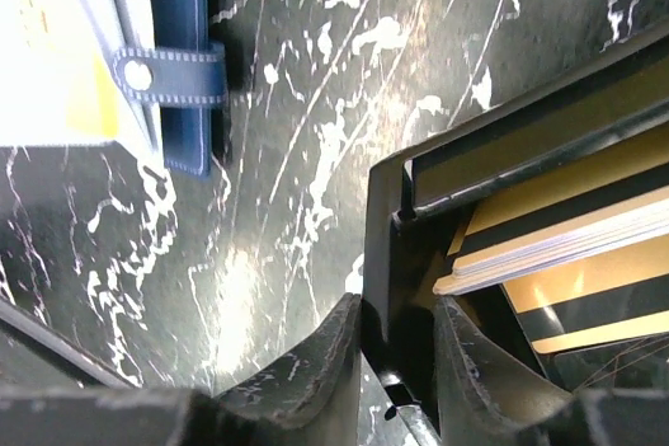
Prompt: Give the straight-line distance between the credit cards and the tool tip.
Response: about 7.1 centimetres

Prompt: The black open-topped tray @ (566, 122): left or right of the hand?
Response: right

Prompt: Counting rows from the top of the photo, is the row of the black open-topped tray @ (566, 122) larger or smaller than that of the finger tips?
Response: smaller

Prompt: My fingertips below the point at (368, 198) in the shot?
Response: yes

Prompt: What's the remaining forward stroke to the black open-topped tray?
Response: about 1.2 centimetres

